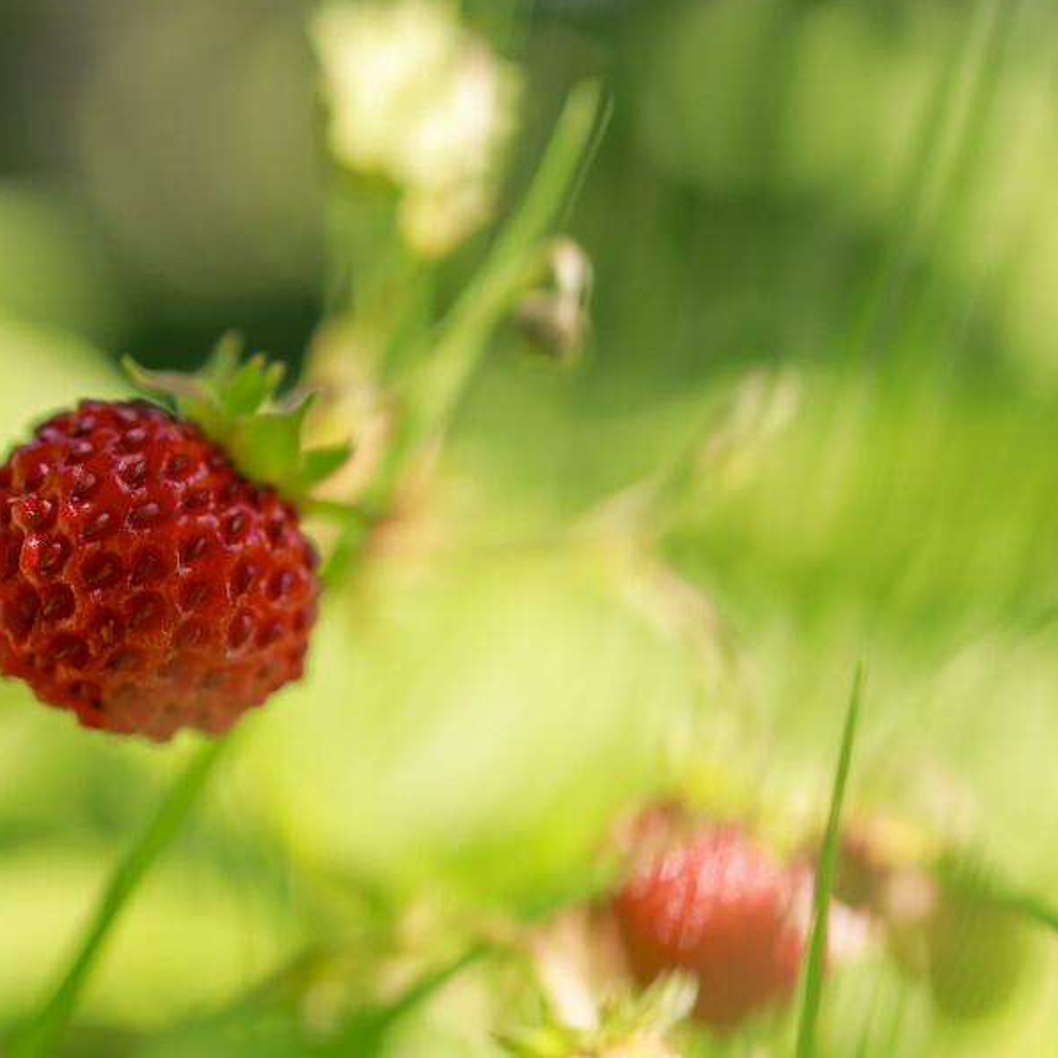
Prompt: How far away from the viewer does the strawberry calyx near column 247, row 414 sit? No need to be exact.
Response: 9 cm.

